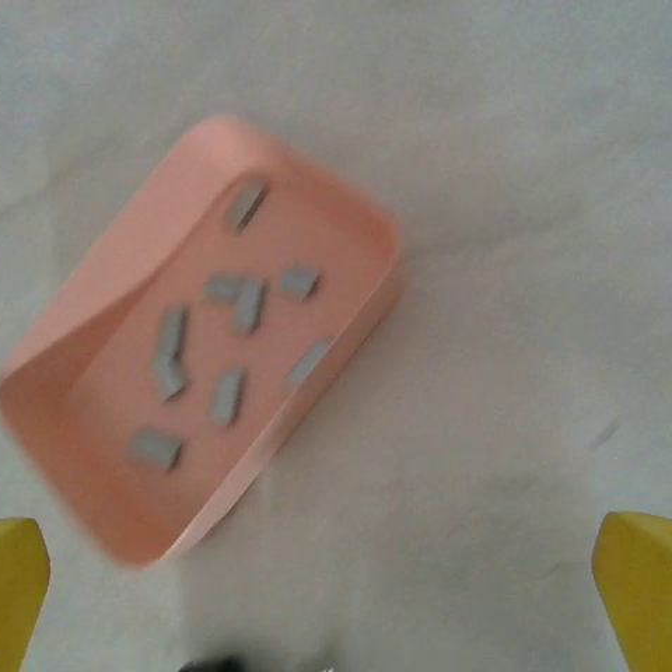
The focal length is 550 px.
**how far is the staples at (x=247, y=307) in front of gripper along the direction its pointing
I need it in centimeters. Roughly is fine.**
Roughly 19 centimeters.

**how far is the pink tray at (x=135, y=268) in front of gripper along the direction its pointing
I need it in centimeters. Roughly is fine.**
Roughly 21 centimeters.

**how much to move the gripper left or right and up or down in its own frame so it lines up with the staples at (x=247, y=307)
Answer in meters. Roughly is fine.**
The gripper should go 0.03 meters left and 0.04 meters down.

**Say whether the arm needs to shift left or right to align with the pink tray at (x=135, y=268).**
My answer: left.

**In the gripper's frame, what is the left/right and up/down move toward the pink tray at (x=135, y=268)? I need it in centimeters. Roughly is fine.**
Go 9 centimeters left and 2 centimeters down.

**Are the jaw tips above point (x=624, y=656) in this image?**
Yes.

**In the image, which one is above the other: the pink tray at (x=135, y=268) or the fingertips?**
In the image, the pink tray at (x=135, y=268) is above the fingertips.

